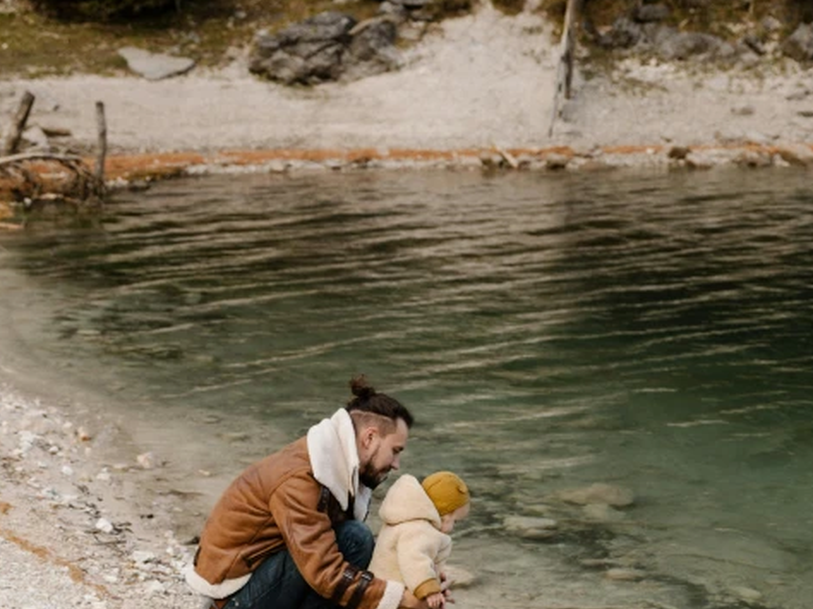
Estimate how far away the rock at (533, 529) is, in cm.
882.8
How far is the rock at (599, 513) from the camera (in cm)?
903.1
